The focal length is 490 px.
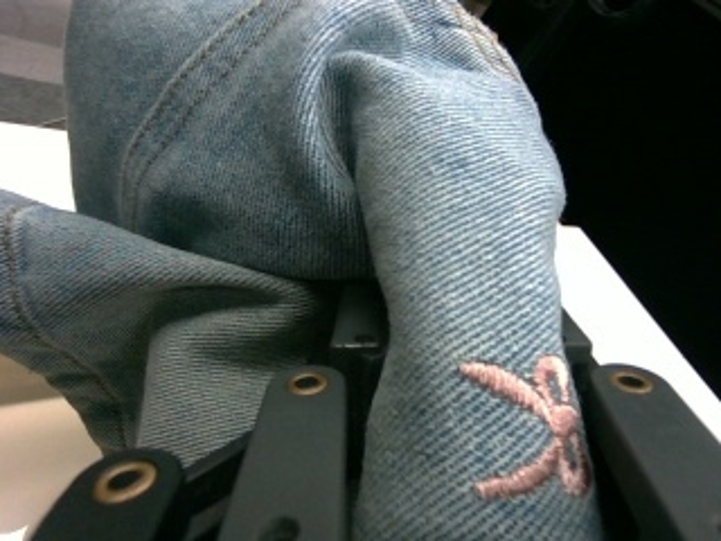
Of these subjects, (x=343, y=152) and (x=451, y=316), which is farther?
(x=343, y=152)

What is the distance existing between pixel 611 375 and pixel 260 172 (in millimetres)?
74

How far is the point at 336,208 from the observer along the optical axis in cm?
9.3

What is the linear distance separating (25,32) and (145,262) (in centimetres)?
183.5

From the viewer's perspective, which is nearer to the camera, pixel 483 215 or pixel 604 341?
pixel 483 215

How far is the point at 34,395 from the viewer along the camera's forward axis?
29.1 cm

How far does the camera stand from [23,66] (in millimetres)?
1415

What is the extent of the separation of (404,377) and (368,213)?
1.15 inches

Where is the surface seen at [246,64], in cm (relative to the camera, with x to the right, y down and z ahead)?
(-2.3, -4.3, 10.4)

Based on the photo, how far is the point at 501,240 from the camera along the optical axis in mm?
74

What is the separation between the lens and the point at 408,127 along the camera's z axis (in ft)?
0.267

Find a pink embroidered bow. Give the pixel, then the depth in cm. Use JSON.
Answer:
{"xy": [564, 420], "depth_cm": 6.5}

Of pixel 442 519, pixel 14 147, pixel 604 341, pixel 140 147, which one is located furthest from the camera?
pixel 604 341

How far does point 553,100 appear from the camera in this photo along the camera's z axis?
4.495 ft

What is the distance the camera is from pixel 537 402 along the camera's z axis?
0.066 metres

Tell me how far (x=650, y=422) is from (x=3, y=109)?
1.588 meters

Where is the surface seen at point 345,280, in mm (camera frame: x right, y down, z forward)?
(-3, 2, 103)

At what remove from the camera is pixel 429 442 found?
0.220 ft
